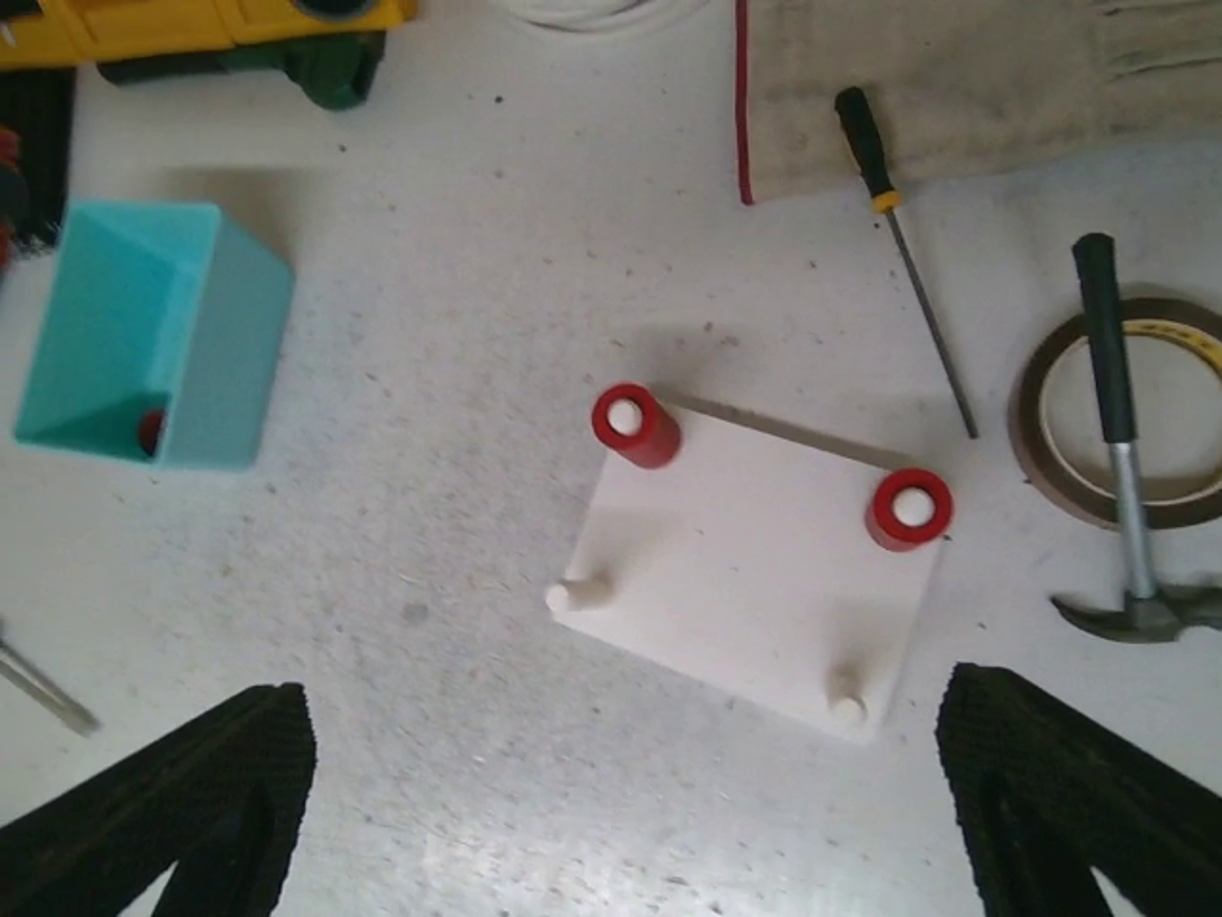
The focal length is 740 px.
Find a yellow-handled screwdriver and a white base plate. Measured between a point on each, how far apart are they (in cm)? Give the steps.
Yellow-handled screwdriver: pixel (854, 113), depth ~ 35.0 cm
White base plate: pixel (753, 583), depth ~ 34.6 cm
Gap across the image ~ 22.7 cm
Depth gap = 35.0 - 34.6 = 0.4 cm
Distance = sqrt(gap across the image**2 + depth gap**2) = sqrt(22.7**2 + 0.4**2) = 22.7 cm
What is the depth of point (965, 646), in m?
0.33
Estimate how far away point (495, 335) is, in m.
0.41
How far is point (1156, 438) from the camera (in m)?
0.32
